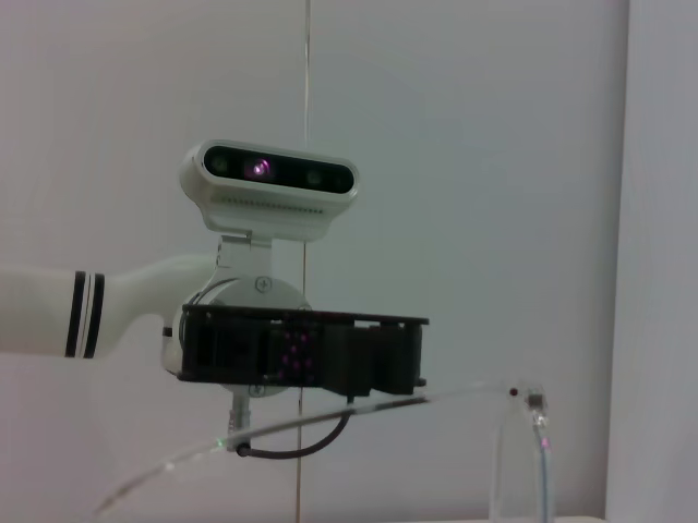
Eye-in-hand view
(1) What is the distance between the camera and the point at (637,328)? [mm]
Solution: The point at (637,328) sits about 750 millimeters away.
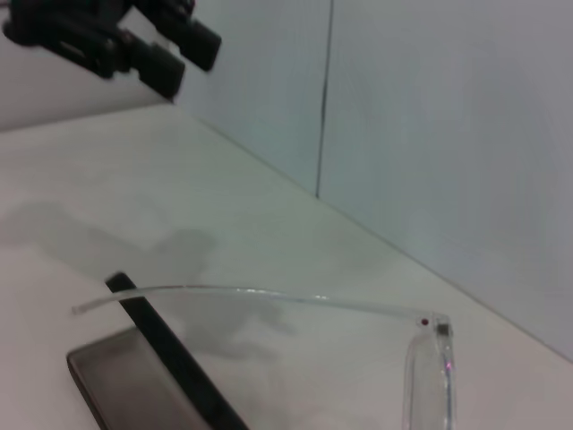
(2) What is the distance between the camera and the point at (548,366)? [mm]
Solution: The point at (548,366) sits about 525 millimeters away.
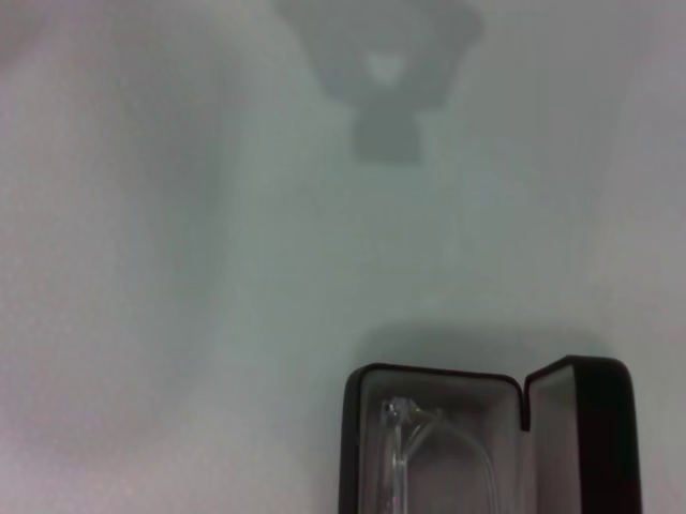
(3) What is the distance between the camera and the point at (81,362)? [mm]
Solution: The point at (81,362) sits about 226 millimeters away.
